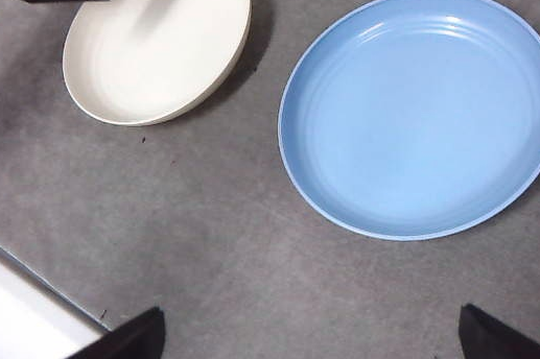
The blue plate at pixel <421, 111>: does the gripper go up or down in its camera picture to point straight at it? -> To point straight at the blue plate at pixel <421, 111>, the robot's hand shifts in its camera picture up.
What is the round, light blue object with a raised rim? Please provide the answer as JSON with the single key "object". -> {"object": "plate"}
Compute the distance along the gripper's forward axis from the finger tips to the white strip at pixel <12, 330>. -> Moving straight along its axis, the tool tip reaches the level of the white strip at pixel <12, 330> after 0.239 metres.
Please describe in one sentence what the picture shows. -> The picture shows a light blue plate and an off-white plate resting on a grey surface, with dark gripper tips visible at the bottom edge.
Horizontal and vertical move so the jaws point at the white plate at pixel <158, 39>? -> Lining the jaws up with the white plate at pixel <158, 39> requires a translation of 0.149 metres to the left and 0.059 metres up.
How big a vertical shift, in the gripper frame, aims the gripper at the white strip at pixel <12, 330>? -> The TCP, moving up or down in the tool frame to center on the white strip at pixel <12, 330>, needs to go 0.174 metres down.
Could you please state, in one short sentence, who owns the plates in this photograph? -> The photograph does not show who owns the plates.
